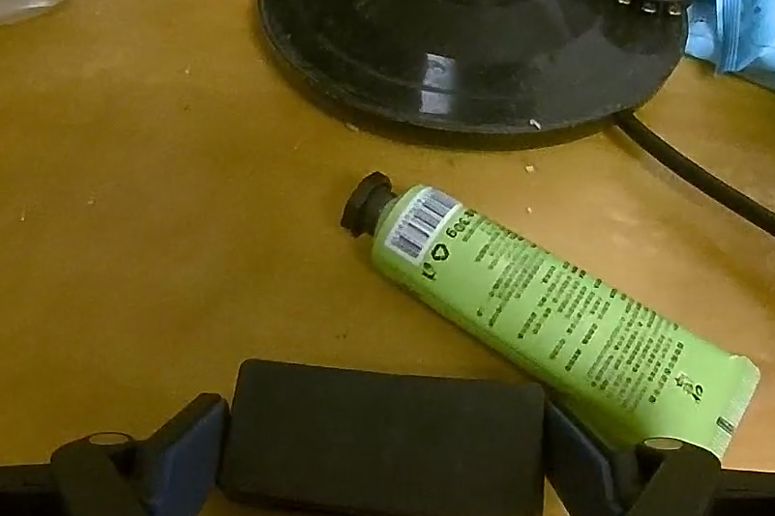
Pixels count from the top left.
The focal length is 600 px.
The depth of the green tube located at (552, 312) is 12.7cm.
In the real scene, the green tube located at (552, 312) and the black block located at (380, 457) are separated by 4.9cm, point to point.
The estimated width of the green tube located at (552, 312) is 2.6cm.
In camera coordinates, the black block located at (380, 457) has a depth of 11.3cm.
